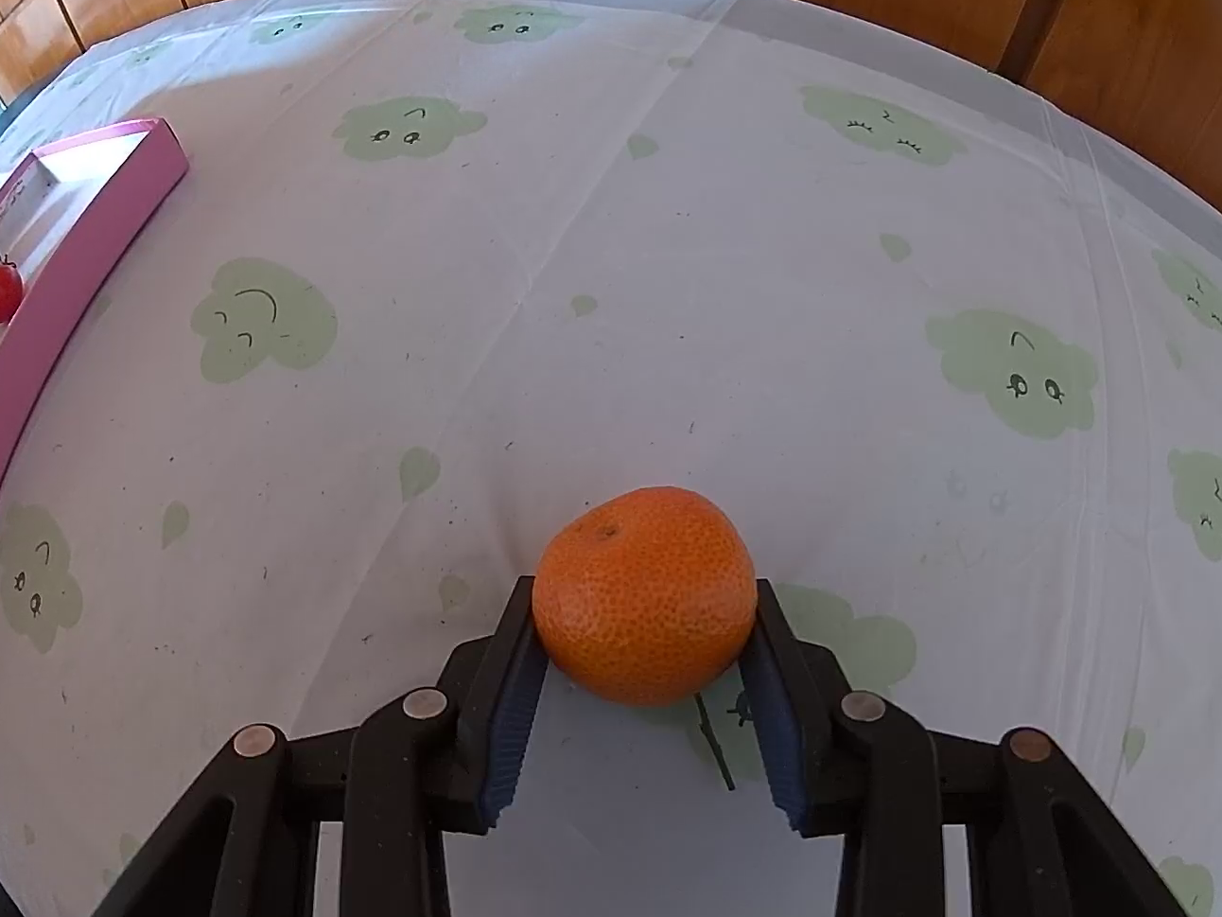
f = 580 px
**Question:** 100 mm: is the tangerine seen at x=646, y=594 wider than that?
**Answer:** no

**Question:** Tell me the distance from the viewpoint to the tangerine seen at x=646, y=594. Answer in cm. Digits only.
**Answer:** 9.2

